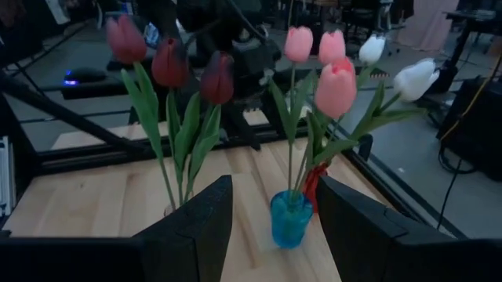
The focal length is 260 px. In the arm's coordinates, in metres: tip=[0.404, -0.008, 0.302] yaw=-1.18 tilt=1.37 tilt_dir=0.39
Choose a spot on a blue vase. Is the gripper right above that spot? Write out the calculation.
Blue vase: at (289, 219)
Where the gripper would land: below the image
Gap right in the image ≈ 0.045 m
Gap up in the image ≈ 0.186 m
Image right, in the arm's axes = (cos(yaw), sin(yaw)) = (cos(-1.18), sin(-1.18)) = (0.381, -0.925)
Image up, in the arm's axes = (-sin(yaw), cos(yaw)) = (0.925, 0.381)
Move = gap right * image right + gap up * image up = 0.045 * (0.381, -0.925) + 0.186 * (0.925, 0.381) = (0.189, 0.029) m
Target = tip + move = (0.404, -0.008) + (0.189, 0.029) = (0.593, 0.021) m
Distance to move = sqrt(0.189^2 + 0.029^2) = 0.191 m
Lined up (within 0.02 m)? 0.191 >= 0.02, so no
